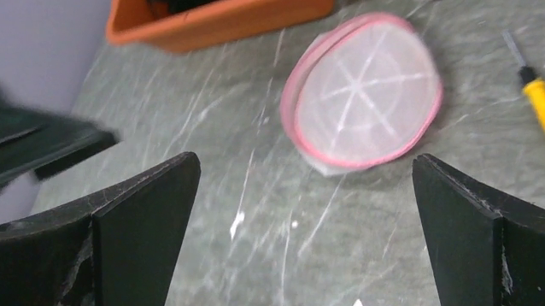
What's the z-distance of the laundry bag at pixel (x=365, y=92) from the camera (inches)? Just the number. 14.4
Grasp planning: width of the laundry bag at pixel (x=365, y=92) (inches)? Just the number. 6.8
